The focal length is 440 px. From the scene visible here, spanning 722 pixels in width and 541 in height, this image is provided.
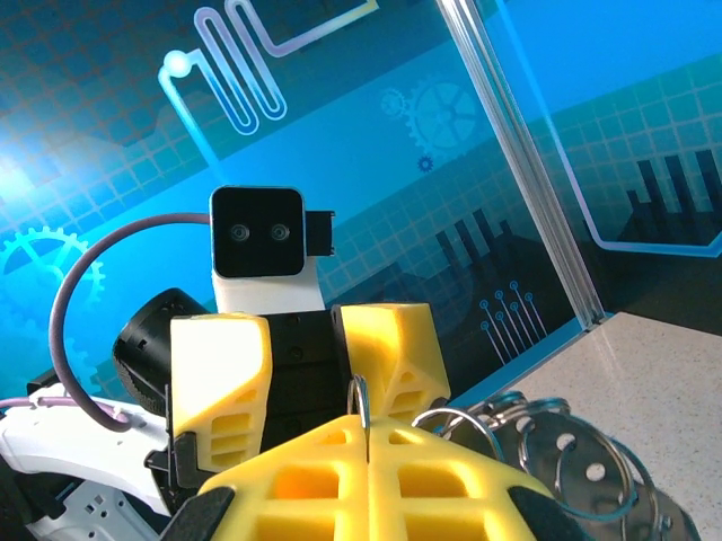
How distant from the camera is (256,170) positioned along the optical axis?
0.742 meters

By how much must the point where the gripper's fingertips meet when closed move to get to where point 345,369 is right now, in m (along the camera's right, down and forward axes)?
(-0.008, 0.005, 0.091)

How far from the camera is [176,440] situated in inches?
4.69

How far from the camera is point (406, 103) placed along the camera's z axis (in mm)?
791

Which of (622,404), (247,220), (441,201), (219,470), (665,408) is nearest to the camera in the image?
(219,470)

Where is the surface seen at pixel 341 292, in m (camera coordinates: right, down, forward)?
(-0.039, 0.032, 0.801)

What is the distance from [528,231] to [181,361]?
2.791 ft

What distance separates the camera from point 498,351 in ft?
2.926

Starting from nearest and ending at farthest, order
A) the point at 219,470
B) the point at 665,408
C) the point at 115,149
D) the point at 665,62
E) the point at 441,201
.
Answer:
1. the point at 219,470
2. the point at 665,62
3. the point at 665,408
4. the point at 115,149
5. the point at 441,201

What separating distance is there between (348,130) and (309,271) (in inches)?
24.16

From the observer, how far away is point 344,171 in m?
0.780

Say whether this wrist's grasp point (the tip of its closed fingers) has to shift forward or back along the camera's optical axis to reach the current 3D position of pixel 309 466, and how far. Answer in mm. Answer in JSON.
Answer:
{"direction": "back", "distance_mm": 23}

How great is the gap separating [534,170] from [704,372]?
1.415 ft

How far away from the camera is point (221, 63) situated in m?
0.708

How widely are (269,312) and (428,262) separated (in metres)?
0.654

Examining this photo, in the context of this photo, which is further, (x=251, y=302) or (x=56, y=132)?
(x=56, y=132)

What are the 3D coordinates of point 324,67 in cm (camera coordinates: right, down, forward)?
(-6.5, -35.5, 74.9)

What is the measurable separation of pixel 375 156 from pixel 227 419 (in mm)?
715

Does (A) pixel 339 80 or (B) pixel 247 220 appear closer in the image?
(B) pixel 247 220

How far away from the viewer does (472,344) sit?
87.6 cm

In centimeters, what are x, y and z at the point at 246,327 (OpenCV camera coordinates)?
(-3.0, 1.4, 11.4)

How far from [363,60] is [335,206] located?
0.258m

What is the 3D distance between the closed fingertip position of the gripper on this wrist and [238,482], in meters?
0.035

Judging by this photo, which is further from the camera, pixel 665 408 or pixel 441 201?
pixel 441 201

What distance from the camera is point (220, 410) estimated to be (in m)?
0.115

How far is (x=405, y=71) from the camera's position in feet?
2.569

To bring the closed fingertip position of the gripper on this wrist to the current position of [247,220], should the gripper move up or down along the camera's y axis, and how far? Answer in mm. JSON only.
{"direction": "up", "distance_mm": 60}
